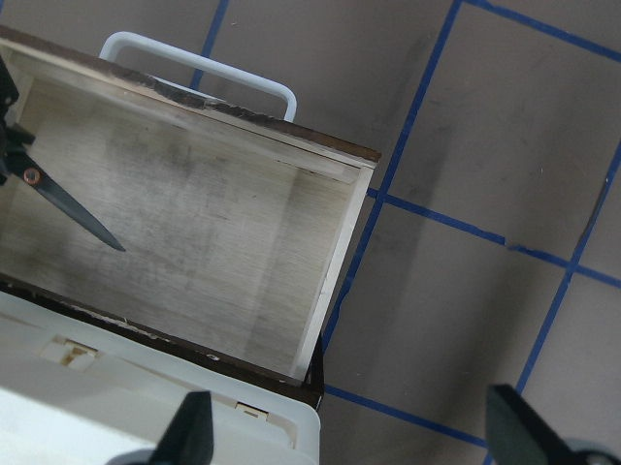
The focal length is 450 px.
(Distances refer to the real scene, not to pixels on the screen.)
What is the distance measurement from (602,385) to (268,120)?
51.0cm

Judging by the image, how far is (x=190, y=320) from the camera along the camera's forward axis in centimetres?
41.5

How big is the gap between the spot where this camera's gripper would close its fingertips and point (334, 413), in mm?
421

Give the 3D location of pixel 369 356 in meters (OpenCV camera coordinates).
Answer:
(0.064, 0.154, 0.540)

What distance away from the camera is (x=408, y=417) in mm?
546

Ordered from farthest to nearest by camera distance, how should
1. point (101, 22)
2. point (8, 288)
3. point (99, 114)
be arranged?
point (101, 22) → point (99, 114) → point (8, 288)

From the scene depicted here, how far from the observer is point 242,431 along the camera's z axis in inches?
10.84

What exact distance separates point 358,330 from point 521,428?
42.3cm

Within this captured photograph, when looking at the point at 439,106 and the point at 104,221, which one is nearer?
the point at 104,221

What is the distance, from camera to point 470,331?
0.54 metres

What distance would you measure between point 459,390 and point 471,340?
6.4 cm

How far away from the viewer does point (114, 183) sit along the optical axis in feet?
1.34

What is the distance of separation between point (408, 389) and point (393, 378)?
0.02m

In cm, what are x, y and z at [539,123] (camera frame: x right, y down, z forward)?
(25.7, -12.2, 51.4)

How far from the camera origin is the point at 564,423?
546 millimetres

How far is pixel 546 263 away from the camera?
1.733 feet

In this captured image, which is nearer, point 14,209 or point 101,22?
point 14,209

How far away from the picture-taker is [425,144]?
51.8 centimetres

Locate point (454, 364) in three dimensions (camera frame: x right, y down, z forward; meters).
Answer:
(0.167, 0.163, 0.540)

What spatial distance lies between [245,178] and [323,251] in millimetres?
98

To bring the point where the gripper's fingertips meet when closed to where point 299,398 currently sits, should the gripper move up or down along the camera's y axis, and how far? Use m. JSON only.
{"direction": "down", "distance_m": 0.066}

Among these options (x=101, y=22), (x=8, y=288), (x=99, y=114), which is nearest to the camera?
(x=8, y=288)

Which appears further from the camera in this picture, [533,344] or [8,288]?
[533,344]

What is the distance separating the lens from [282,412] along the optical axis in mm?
309

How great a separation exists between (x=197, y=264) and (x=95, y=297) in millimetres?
99

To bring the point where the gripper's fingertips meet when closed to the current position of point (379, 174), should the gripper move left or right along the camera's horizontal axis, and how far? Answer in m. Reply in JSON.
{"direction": "right", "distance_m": 0.063}

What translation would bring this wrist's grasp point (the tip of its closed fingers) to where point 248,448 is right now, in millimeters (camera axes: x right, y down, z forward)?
(-50, 69, 104)
